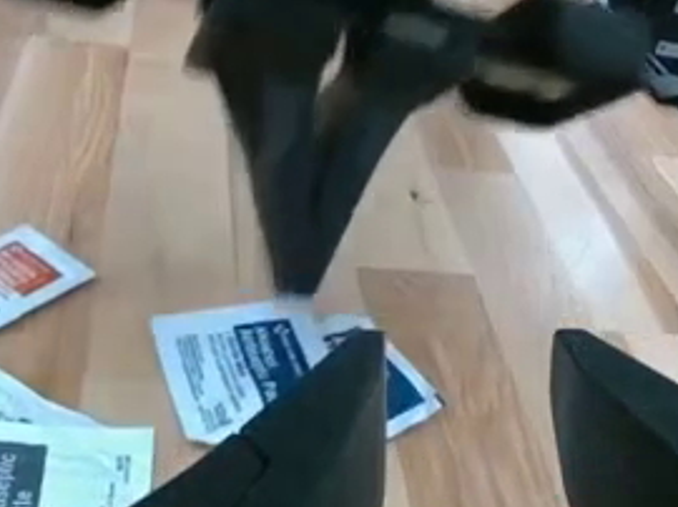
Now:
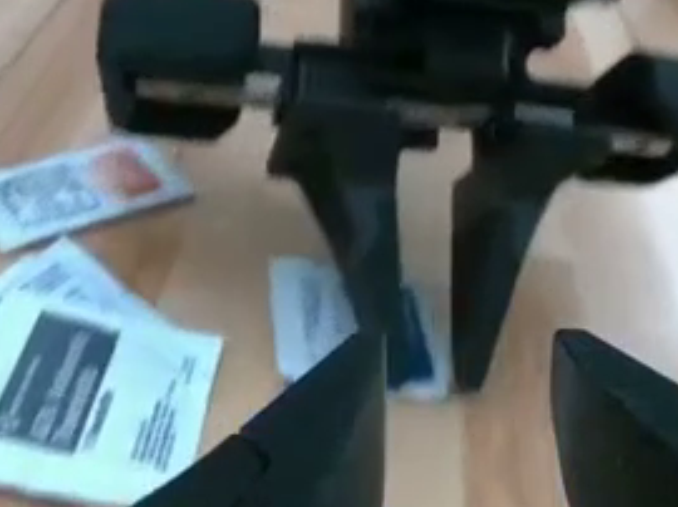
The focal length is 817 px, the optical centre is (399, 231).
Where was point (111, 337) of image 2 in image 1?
[39, 453]
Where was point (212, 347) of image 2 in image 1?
[144, 439]
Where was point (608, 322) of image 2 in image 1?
[517, 325]
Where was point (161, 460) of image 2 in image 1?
out of view
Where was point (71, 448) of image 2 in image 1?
out of view
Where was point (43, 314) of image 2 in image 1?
out of view
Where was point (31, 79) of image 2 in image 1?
out of view
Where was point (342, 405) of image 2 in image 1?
on the gripper
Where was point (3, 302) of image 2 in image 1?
out of view
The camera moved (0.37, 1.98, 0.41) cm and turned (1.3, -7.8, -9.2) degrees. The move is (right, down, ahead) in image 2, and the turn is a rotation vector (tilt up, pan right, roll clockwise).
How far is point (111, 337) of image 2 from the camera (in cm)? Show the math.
Same point in image 1: (39, 453)
Lens distortion: small
Without the rotation = (39, 453) rotated by (-1.3, 7.8, 9.2) degrees = (133, 412)
Shift in y = 412 - 337 = 75 px
Pixels from centre = 412 - 231 = 181 px
Depth = (focal length · move down - pixels from centre · move ahead) / shift = (817 · 1.98 - 181 · 0.41) / 75 = (1617.66 - 74.21) / 75 = 1543.45 / 75 = 20.6 cm
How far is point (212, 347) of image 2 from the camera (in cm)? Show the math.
Same point in image 1: (144, 439)
Lens distortion: small
Without the rotation = (144, 439) rotated by (-1.3, 7.8, 9.2) degrees = (230, 418)
Shift in y = 418 - 347 = 71 px
Pixels from centre = 418 - 231 = 187 px
Depth = (focal length · move down - pixels from centre · move ahead) / shift = (817 · 1.98 - 187 · 0.41) / 71 = (1617.66 - 76.67) / 71 = 1540.99 / 71 = 21.7 cm
